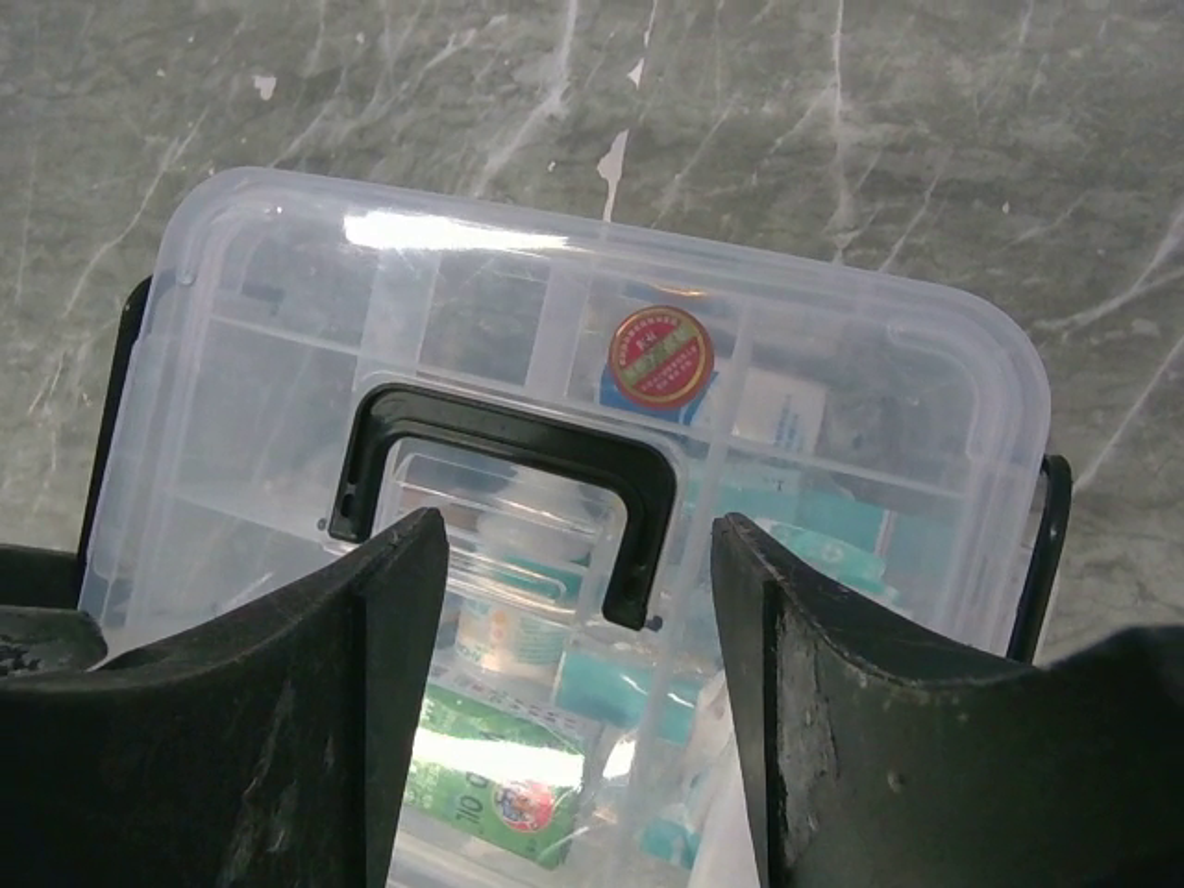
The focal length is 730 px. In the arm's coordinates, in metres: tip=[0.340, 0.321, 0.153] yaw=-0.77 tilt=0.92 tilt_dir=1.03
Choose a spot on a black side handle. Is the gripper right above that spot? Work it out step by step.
Black side handle: at (400, 411)
Spot straight below the gripper: (605, 516)
Offset right in the image: about -0.051 m
Offset up in the image: about 0.023 m
Image right, in the arm's axes = (cos(yaw), sin(yaw)) = (cos(-0.77), sin(-0.77)) = (0.718, -0.696)
Image up, in the arm's axes = (-sin(yaw), cos(yaw)) = (0.696, 0.718)
Move = offset right * image right + offset up * image up = -0.051 * (0.718, -0.696) + 0.023 * (0.696, 0.718) = (-0.021, 0.052) m
Target = tip + move = (0.340, 0.321) + (-0.021, 0.052) = (0.319, 0.373) m
Distance to move = sqrt((-0.021)^2 + 0.052^2) = 0.056 m
Lined up (within 0.02 m)? 0.056 >= 0.02, so no
